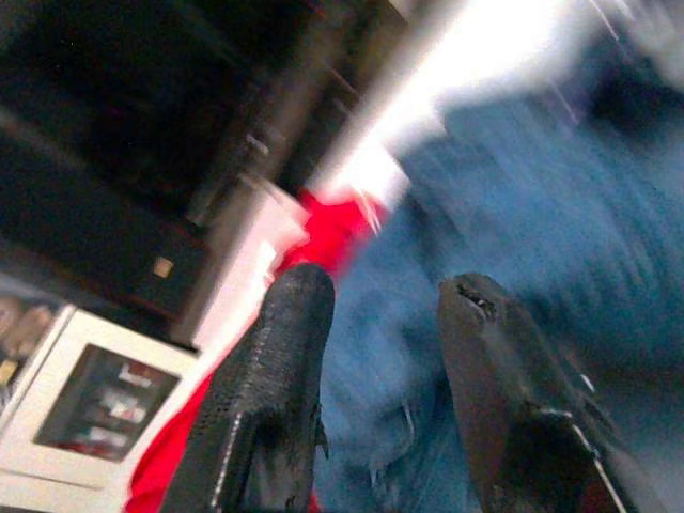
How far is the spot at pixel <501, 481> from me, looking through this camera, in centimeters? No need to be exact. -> 7 centimeters.
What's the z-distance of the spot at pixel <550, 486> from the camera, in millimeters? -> 59 millimeters.
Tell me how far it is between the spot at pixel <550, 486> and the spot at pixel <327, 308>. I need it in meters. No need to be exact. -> 0.05 meters.
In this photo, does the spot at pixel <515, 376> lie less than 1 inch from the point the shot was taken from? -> No.
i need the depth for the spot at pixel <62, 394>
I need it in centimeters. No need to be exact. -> 102 centimeters.
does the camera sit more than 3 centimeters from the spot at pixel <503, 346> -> Yes.
